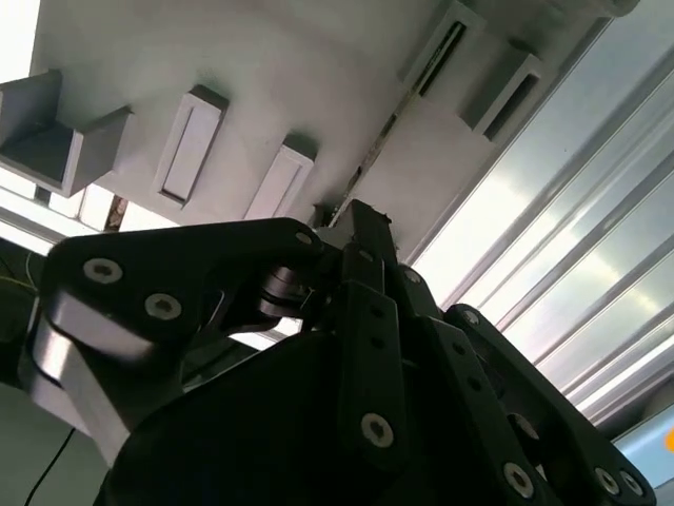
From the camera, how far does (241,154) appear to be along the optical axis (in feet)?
0.680

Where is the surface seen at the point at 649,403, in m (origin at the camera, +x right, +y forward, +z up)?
(0.220, 0.290, -0.108)

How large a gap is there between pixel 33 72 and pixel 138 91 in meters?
0.050

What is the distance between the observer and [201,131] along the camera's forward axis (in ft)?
0.633

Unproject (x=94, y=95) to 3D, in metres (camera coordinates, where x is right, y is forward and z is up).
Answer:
(-0.115, 0.196, 0.073)

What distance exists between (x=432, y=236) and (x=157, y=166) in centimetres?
15.2

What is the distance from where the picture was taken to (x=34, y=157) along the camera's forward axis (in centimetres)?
18.3

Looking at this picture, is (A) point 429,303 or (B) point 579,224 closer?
(A) point 429,303

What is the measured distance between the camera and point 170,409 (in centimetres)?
6.1

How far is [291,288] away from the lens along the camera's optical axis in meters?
0.112

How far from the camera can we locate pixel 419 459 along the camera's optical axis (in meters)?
0.072

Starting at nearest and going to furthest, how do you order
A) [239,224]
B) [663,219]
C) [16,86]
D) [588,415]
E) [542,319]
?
1. [239,224]
2. [16,86]
3. [663,219]
4. [542,319]
5. [588,415]

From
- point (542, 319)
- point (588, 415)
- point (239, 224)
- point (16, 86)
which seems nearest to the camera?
point (239, 224)

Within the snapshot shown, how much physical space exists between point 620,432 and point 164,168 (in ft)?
1.146

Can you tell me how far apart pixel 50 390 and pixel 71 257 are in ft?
0.092

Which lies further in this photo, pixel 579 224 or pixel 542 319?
pixel 542 319

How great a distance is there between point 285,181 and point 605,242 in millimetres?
180

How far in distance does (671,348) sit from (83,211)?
0.377 metres

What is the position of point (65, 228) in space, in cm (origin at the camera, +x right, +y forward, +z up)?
(-15.9, 24.4, 1.3)

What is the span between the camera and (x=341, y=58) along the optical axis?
0.601 ft

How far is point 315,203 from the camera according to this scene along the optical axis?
0.220m

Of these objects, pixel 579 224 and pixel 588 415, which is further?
pixel 588 415

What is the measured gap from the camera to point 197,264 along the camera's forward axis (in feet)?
0.284
